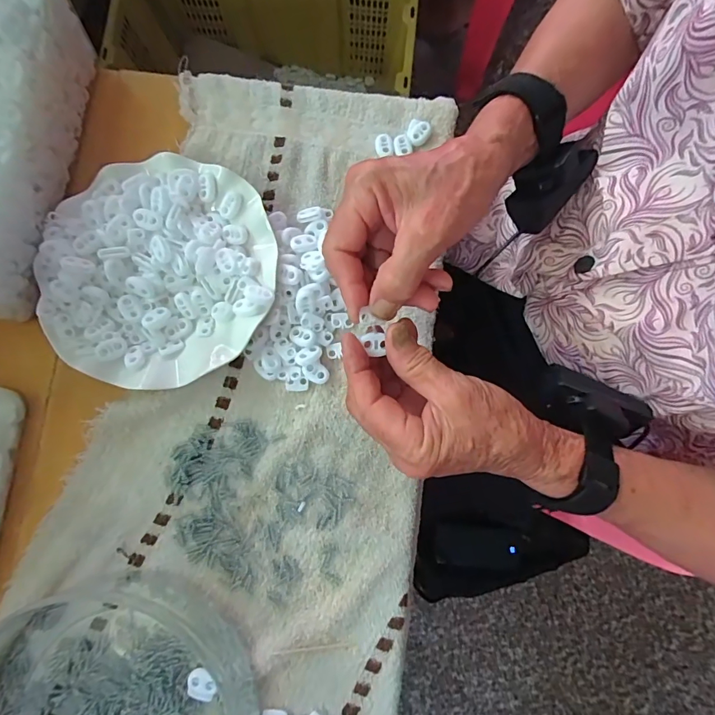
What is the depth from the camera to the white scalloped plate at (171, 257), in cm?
33.9
